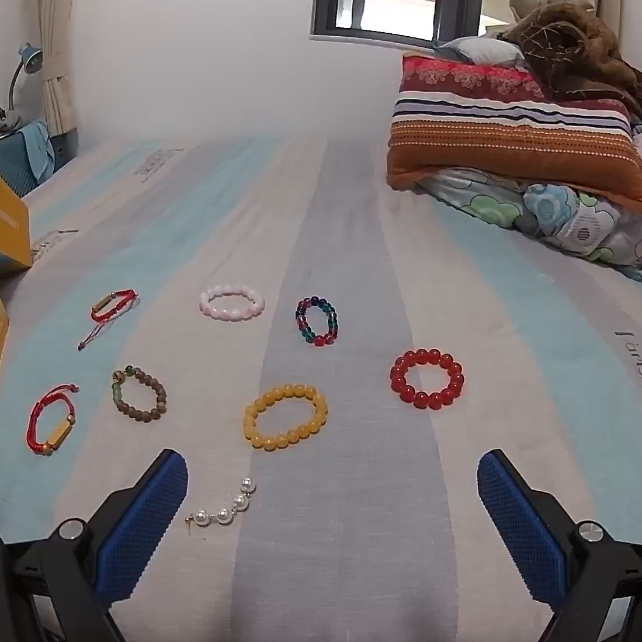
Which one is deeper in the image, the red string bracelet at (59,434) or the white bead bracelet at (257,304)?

white bead bracelet

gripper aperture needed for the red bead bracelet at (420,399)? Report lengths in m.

0.068

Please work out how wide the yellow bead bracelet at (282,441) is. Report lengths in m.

0.073

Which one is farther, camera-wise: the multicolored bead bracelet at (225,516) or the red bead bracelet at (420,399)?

red bead bracelet

